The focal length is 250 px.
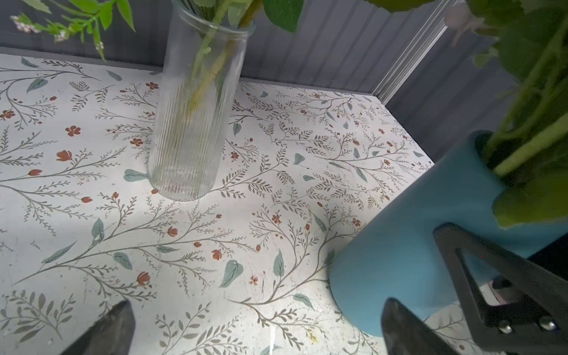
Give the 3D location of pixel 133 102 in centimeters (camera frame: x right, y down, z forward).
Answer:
(-23.0, -10.8, 35.8)

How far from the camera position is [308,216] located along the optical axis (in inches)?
14.65

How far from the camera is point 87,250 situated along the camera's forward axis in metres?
0.227

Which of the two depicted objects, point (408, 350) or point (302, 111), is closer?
point (408, 350)

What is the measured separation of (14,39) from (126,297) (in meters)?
0.421

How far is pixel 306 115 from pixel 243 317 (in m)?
0.389

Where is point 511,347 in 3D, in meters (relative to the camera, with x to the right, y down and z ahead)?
(0.143, 0.101, 0.180)

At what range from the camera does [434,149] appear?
27.76 inches

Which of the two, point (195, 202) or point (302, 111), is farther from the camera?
point (302, 111)

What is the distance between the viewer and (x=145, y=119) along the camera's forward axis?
349 mm

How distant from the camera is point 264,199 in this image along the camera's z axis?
0.357 metres

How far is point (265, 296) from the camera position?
0.279 m

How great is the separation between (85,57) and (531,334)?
1.942 ft

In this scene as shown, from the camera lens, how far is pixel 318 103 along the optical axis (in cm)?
58.8

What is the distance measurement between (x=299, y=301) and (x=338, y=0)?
1.740ft

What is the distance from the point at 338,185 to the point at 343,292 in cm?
19.1

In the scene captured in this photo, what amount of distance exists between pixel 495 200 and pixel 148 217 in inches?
11.81

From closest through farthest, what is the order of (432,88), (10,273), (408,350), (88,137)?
1. (408,350)
2. (10,273)
3. (88,137)
4. (432,88)

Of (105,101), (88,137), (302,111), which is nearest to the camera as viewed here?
(88,137)

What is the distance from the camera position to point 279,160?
419mm

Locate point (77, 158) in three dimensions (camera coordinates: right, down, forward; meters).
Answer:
(-0.245, -0.021, 0.271)

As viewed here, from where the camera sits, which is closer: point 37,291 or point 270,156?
point 37,291

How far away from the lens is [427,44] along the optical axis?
2.267 ft
